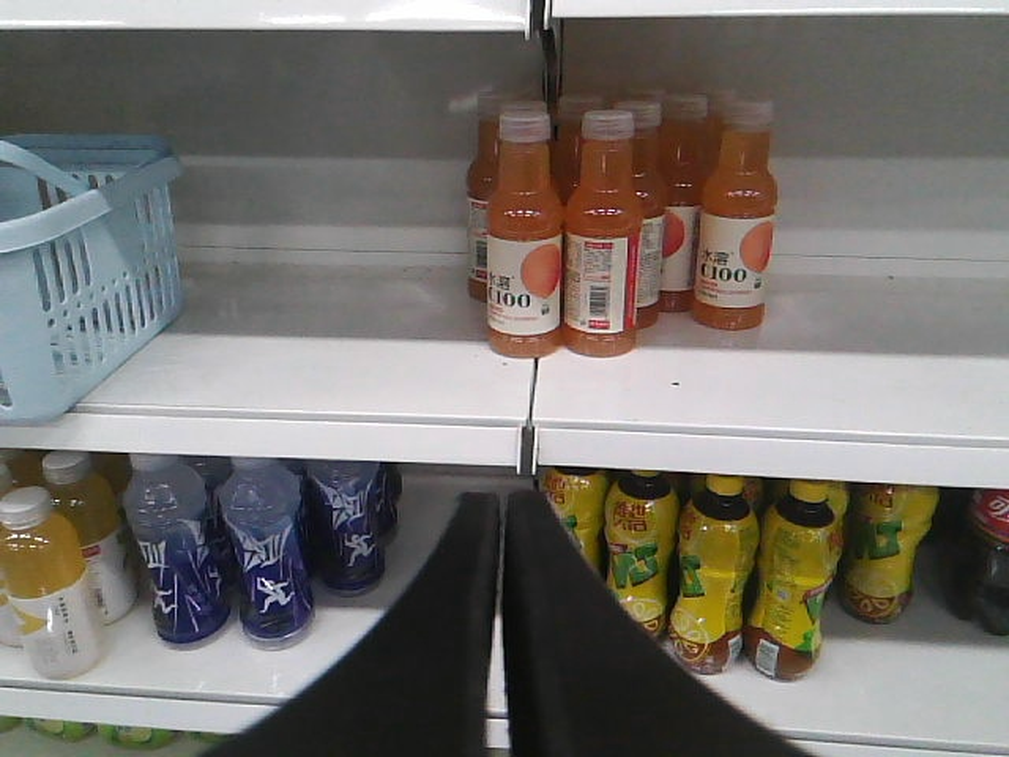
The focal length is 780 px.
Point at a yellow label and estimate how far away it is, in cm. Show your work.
Location: (639, 524)
Edges: (609, 555), (667, 562)
Apparent span = sqrt((667 - 609)**2 + (562 - 555)**2) = 58 px
True span ~ 5.3 cm
Distance = focal length * true span / apparent span = 780 * 5.3 / 58 = 71.3 cm
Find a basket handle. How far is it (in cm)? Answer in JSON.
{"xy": [48, 172], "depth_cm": 53.1}
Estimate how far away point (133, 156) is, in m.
0.689
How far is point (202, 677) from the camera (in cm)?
73.2
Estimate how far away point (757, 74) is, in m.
0.778
